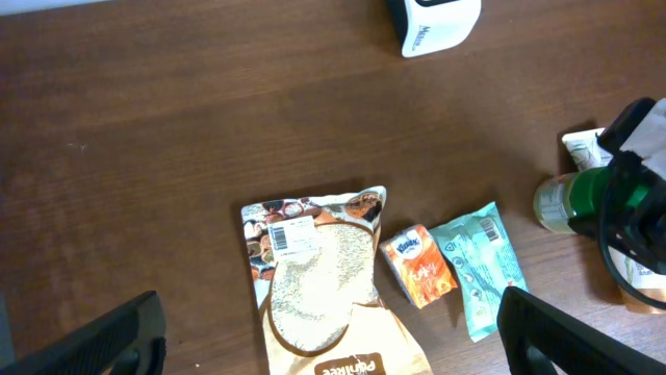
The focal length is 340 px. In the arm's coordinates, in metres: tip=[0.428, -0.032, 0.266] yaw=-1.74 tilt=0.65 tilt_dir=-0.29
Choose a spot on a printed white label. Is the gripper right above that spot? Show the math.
Printed white label: pixel (292, 233)
Going straight down, the gripper lands at: (308, 268)
Gap right in the picture ≈ -0.017 m
Gap up in the picture ≈ 0.037 m
Picture right, in the arm's axes = (cos(yaw), sin(yaw)) = (cos(-1.74), sin(-1.74)) = (-0.168, -0.986)
Picture up, in the arm's axes = (-sin(yaw), cos(yaw)) = (0.986, -0.168)
Move = gap right × picture right + gap up × picture up = -0.017 × (-0.168, -0.986) + 0.037 × (0.986, -0.168) = (0.039, 0.011) m
Target = tip + move = (0.428, -0.032) + (0.039, 0.011) = (0.467, -0.021) m
Distance to move = √(0.039² + 0.011²) = 0.041 m
Lined up (within 0.02 m)? 0.041 ≥ 0.02, so no
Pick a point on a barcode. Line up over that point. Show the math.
Barcode: pixel (489, 227)
Going straight down, the gripper lands at: (308, 268)
Gap right in the picture ≈ 0.191 m
Gap up in the picture ≈ 0.045 m
Picture right, in the arm's axes = (cos(yaw), sin(yaw)) = (cos(-1.74), sin(-1.74)) = (-0.168, -0.986)
Picture up, in the arm's axes = (-sin(yaw), cos(yaw)) = (0.986, -0.168)
Move = gap right × picture right + gap up × picture up = 0.191 × (-0.168, -0.986) + 0.045 × (0.986, -0.168) = (0.012, -0.196) m
Target = tip + move = (0.428, -0.032) + (0.012, -0.196) = (0.440, -0.228) m
Distance to move = √(0.012² + (-0.196)²) = 0.196 m
Lined up already (within 0.02 m)? 0.196 ≥ 0.02, so no
